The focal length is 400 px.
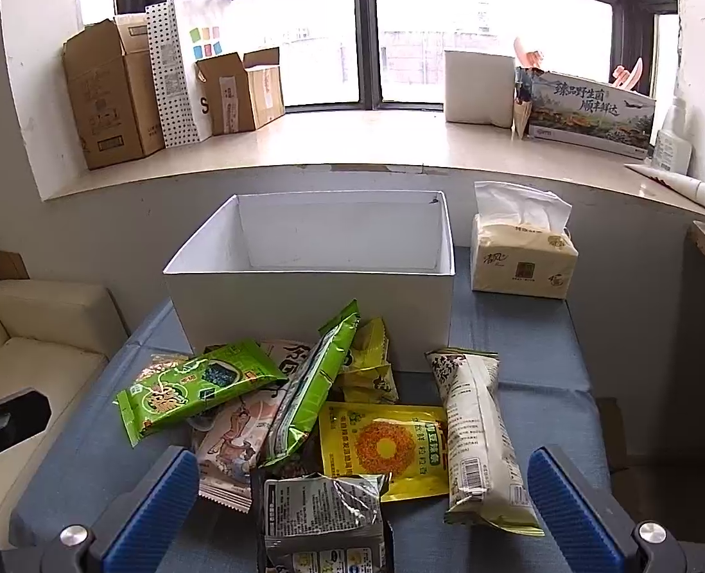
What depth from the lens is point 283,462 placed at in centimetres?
25.2

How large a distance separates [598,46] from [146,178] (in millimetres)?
1187

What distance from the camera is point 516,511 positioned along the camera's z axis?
22.9 centimetres

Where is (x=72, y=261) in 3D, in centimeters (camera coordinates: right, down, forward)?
(-73.7, -9.0, 85.5)

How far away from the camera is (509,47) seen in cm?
82.9

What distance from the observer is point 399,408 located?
0.33 m

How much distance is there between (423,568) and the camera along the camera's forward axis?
9.15 inches

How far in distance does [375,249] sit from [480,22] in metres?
0.82

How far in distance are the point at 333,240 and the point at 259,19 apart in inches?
35.25

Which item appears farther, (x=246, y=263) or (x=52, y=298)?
(x=52, y=298)

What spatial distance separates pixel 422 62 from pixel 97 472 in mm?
1151

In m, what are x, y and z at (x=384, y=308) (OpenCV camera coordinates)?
(0.029, 0.020, 0.361)

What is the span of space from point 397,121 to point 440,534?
86.5cm

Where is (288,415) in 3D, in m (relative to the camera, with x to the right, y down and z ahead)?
(-0.048, 0.094, 0.278)

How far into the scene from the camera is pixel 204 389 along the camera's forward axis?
0.31m

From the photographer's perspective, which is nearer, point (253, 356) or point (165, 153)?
point (253, 356)

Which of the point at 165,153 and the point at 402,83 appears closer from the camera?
the point at 165,153

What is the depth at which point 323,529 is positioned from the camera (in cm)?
22.3

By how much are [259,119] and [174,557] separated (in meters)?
0.95

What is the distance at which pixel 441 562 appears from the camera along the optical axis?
0.23m

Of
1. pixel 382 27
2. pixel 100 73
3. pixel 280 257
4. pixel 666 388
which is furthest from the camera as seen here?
pixel 382 27

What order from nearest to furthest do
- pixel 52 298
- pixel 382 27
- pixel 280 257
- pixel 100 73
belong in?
pixel 280 257 < pixel 100 73 < pixel 52 298 < pixel 382 27

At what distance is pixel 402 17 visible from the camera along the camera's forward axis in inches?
35.82
